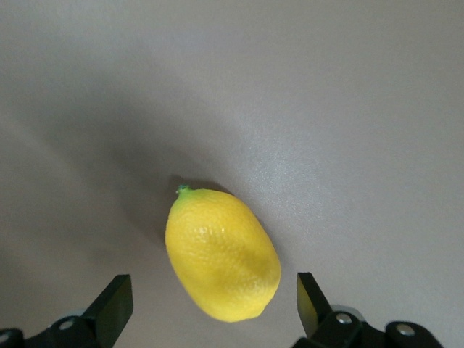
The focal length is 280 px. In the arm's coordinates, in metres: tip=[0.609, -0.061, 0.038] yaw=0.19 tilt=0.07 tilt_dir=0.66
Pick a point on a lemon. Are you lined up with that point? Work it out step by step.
Lemon: pixel (221, 254)
Spot straight below the gripper: (215, 277)
Offset right in the picture ≈ 0.003 m
Offset up in the picture ≈ 0.018 m
Picture right, in the arm's axes = (cos(yaw), sin(yaw)) = (cos(0.19), sin(0.19)) = (0.982, 0.189)
Picture up, in the arm's axes = (-sin(yaw), cos(yaw)) = (-0.189, 0.982)
Move = offset right * picture right + offset up * picture up = 0.003 * (0.982, 0.189) + 0.018 * (-0.189, 0.982) = (0.000, 0.018) m
Goal = tip + move = (0.609, -0.061) + (0.000, 0.018) = (0.609, -0.043) m
Distance to move = sqrt(0.000^2 + 0.018^2) = 0.018 m
Lined up (within 0.02 m)? 0.018 < 0.02, so yes
